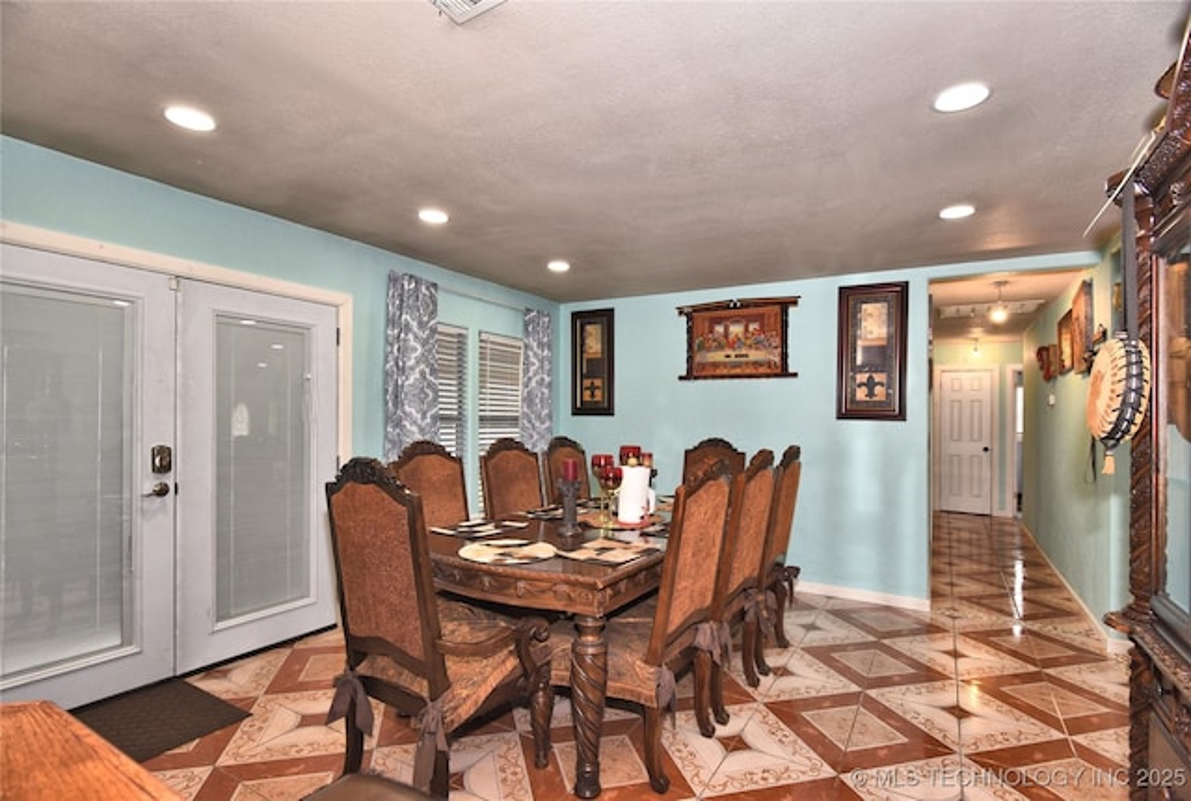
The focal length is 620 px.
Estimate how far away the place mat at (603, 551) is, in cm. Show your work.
Edges: (558, 551), (658, 551)
Physical span ≈ 38.7 cm
Span in pixels = 658 - 558 = 100 px
Distance from the camera = focal length * physical span / span in pixels = 620 * 38.7 / 100 = 239.9 cm
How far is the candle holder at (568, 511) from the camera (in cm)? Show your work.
Edges: (568, 480), (570, 537)
Physical span ≈ 25.9 cm
Span in pixels = sqrt((570 - 568)^2 + (537 - 480)^2) = 57 px
Distance from the camera = focal length * physical span / span in pixels = 620 * 25.9 / 57 = 281.7 cm
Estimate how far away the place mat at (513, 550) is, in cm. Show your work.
Edges: (457, 552), (558, 552)
Physical span ≈ 38.7 cm
Span in pixels = 558 - 457 = 101 px
Distance from the camera = focal length * physical span / span in pixels = 620 * 38.7 / 101 = 237.6 cm
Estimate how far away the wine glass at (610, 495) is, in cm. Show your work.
Edges: (612, 464), (606, 521)
Physical span ≈ 26.6 cm
Span in pixels = sqrt((612 - 606)^2 + (521 - 464)^2) = 57 px
Distance from the camera = focal length * physical span / span in pixels = 620 * 26.6 / 57 = 289.3 cm
